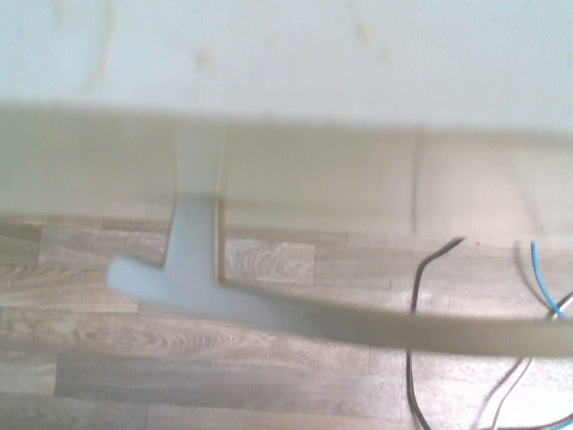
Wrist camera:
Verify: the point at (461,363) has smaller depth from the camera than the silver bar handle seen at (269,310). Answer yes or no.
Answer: No
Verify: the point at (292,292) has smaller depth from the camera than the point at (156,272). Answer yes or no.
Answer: No
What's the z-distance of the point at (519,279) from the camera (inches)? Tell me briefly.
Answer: It's roughly 34.2 inches from the lens.
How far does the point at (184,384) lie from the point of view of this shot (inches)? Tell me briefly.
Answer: The point at (184,384) sits about 33.7 inches away.
